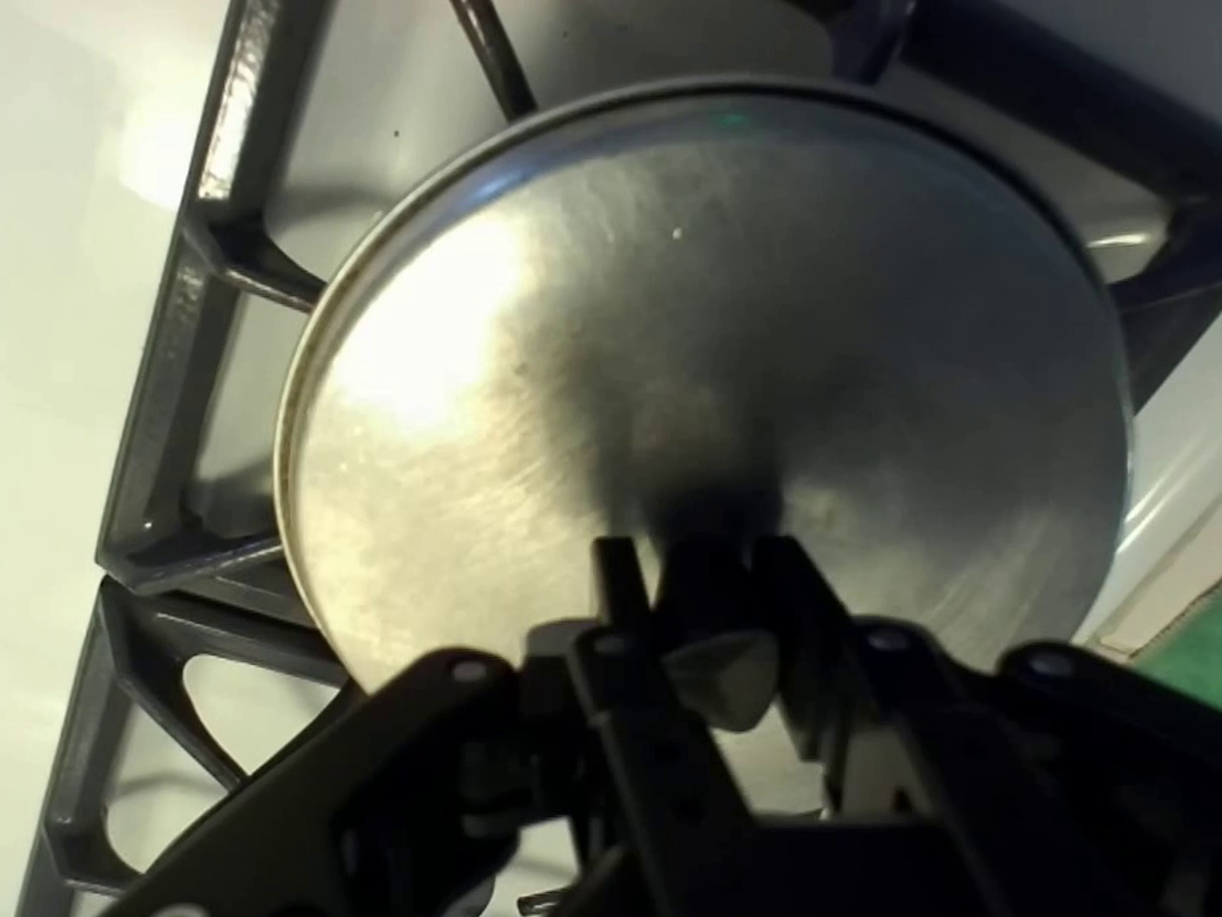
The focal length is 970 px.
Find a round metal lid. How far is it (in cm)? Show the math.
Position in the image: (722, 313)
Opposite edges: (286, 392), (1123, 362)
Size in pixels = √((1123 - 286)² + (392 - 362)²) = 838 px
Physical size ≈ 13.4 cm
Distance = focal length × physical size / size in pixels = 970 × 13.4 / 838 = 15.5 cm
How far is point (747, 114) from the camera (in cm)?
13.5
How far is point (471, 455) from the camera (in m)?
0.163
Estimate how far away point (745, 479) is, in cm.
16.4
